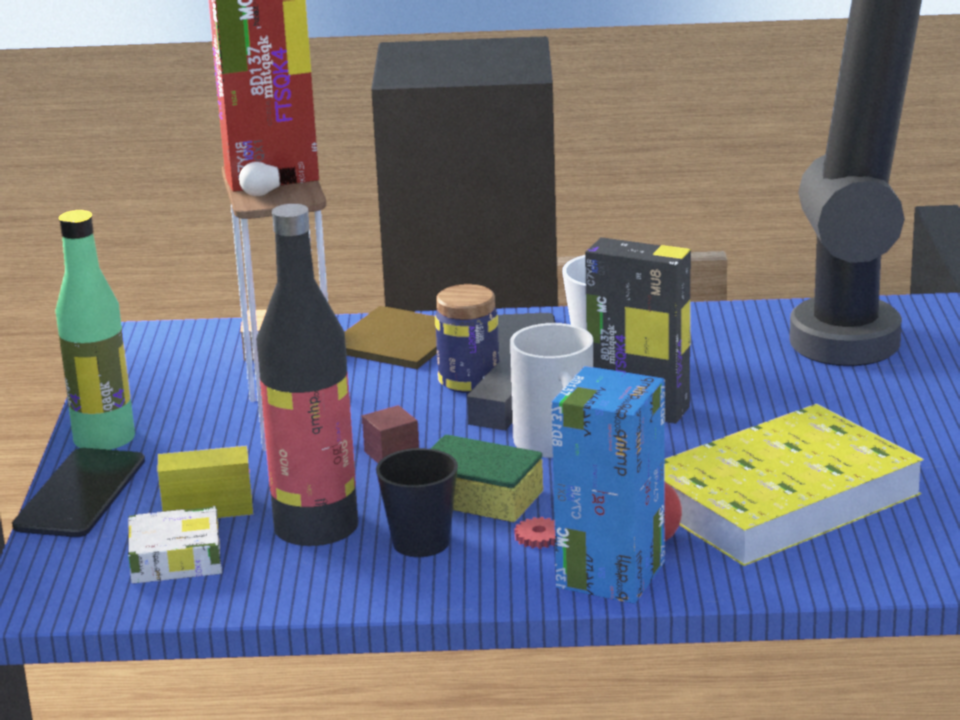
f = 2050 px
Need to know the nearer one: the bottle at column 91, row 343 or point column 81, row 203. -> Of the bottle at column 91, row 343 and point column 81, row 203, the one in front from the camera's view is the bottle at column 91, row 343.
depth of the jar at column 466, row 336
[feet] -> Relative to the camera, the jar at column 466, row 336 sits at a depth of 6.7 feet.
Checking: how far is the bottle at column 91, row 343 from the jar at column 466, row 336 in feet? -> The actual distance between the bottle at column 91, row 343 and the jar at column 466, row 336 is close to 1.2 feet.
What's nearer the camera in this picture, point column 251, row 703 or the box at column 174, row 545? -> Between the box at column 174, row 545 and point column 251, row 703, the nearer to the camera turns out to be the box at column 174, row 545.
